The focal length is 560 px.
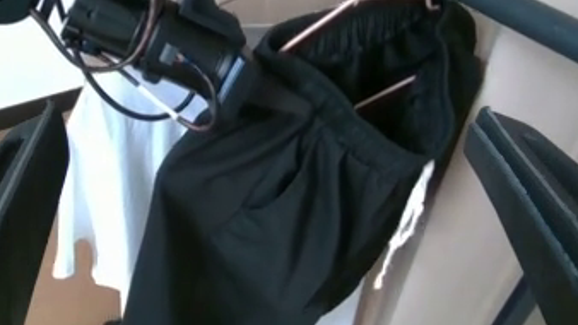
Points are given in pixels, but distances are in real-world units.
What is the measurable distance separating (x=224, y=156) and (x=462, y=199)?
0.411 meters

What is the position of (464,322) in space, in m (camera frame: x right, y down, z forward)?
(0.270, 0.248, 0.892)

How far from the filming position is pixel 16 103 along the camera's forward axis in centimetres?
191.3

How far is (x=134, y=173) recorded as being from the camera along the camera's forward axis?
69.1cm

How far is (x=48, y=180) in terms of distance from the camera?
0.127 meters

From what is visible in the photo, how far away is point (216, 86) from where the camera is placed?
1.336 feet

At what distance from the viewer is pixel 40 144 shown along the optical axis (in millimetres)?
122

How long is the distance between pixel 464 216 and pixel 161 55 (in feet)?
1.816

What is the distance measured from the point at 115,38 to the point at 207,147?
160 millimetres

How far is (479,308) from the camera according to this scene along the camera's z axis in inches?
33.77

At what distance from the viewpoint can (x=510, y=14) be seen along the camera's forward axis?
15.14 inches

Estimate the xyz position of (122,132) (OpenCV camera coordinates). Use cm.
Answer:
(-20.2, -3.7, 64.9)

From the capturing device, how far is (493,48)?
66.2 cm

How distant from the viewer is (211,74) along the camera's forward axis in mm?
402

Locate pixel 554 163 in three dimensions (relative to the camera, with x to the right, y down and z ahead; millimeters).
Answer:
(57, 0, 126)
